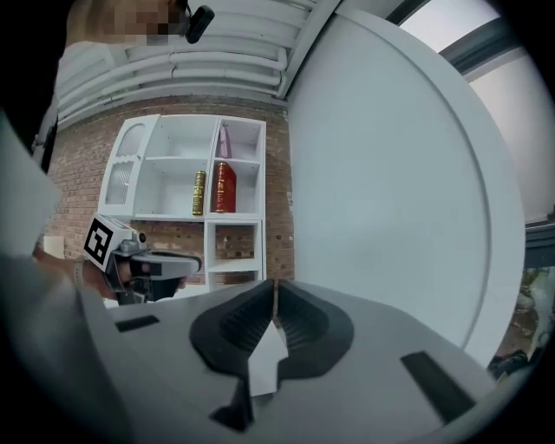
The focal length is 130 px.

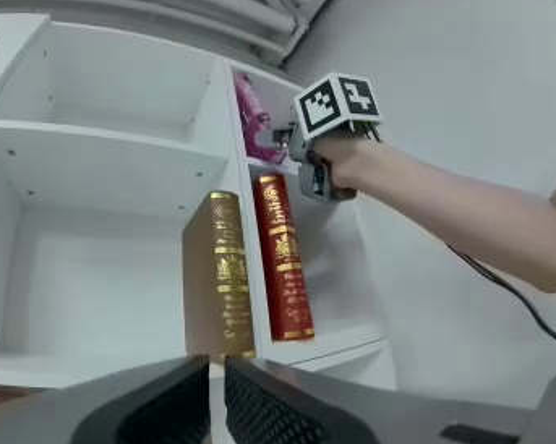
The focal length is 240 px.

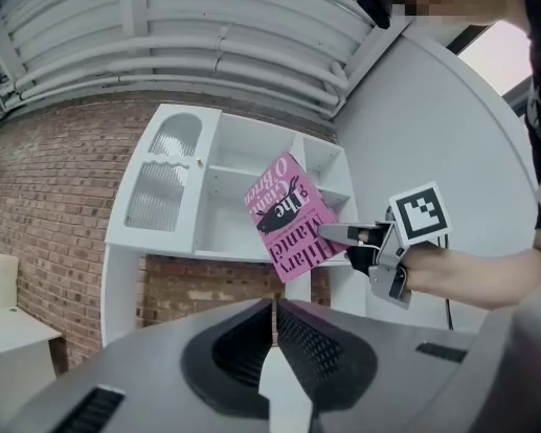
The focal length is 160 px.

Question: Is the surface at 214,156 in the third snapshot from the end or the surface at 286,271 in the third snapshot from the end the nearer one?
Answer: surface at 214,156 in the third snapshot from the end

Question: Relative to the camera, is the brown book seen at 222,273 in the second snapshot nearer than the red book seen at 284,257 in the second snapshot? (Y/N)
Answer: Y.

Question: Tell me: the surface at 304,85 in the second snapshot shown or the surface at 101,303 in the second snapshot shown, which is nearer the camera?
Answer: surface at 101,303 in the second snapshot shown

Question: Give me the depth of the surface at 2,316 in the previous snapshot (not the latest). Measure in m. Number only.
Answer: 0.240

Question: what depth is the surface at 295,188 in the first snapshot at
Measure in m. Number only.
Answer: 1.049

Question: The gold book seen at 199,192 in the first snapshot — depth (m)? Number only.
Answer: 0.581

